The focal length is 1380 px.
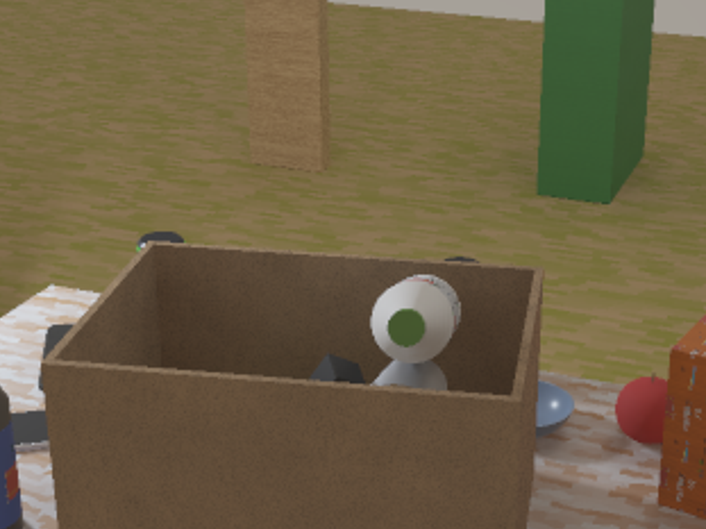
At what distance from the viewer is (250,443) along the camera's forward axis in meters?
1.100

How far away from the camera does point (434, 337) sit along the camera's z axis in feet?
3.723

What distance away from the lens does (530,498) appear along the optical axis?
130.7 cm

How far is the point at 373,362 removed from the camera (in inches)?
52.70

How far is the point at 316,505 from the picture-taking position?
111.1cm

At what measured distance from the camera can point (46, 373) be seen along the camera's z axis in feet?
3.645

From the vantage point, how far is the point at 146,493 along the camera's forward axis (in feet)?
3.734

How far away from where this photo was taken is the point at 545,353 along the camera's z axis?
9.686 feet
